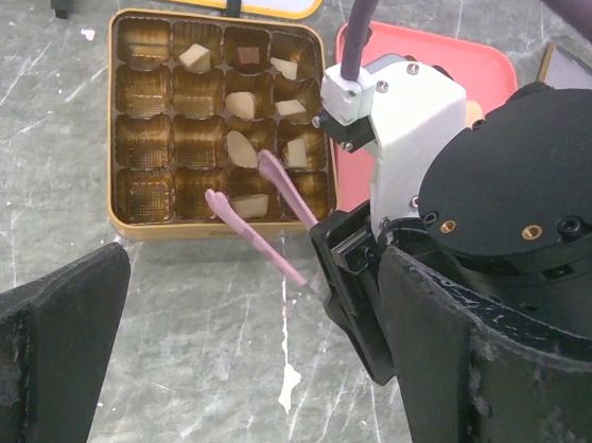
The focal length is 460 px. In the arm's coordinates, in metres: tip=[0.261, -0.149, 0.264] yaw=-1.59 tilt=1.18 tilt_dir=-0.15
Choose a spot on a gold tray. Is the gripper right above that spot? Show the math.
Gold tray: at (173, 121)
Spot straight below the gripper: (167, 297)
Gap right in the picture ≈ -0.011 m
Gap up in the picture ≈ 0.135 m
Picture right, in the arm's axes = (cos(yaw), sin(yaw)) = (cos(-1.59), sin(-1.59)) = (-0.019, -1.000)
Picture up, in the arm's axes = (-sin(yaw), cos(yaw)) = (1.000, -0.019)
Move = gap right × picture right + gap up × picture up = -0.011 × (-0.019, -1.000) + 0.135 × (1.000, -0.019) = (0.135, 0.008) m
Target = tip + move = (0.261, -0.149) + (0.135, 0.008) = (0.396, -0.141) m
Length of the move = √(0.135² + 0.008²) = 0.135 m
Lined up (within 0.02 m)? 0.135 ≥ 0.02, so no
